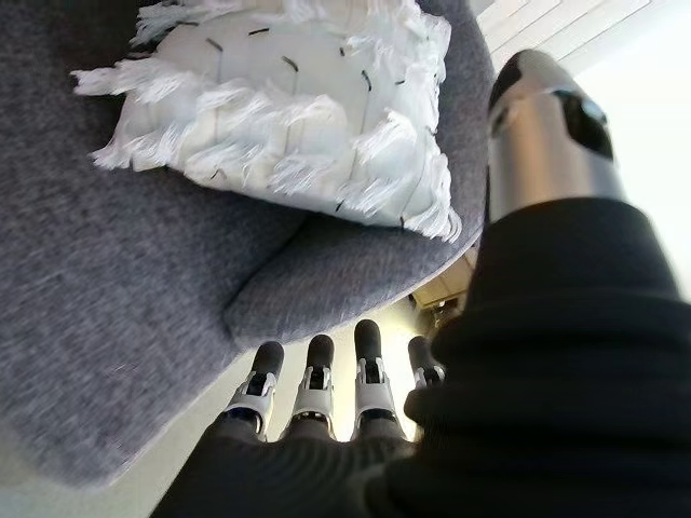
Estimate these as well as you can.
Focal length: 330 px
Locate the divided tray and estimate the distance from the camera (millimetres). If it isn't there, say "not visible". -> not visible
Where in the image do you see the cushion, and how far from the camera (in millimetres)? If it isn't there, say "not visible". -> (292, 119), 347 millimeters
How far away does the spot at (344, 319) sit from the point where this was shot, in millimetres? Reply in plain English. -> Maybe 379 millimeters.
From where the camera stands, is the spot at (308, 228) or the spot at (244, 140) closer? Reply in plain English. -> The spot at (244, 140) sits closer.
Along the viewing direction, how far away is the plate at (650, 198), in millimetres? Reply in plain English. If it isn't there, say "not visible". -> not visible
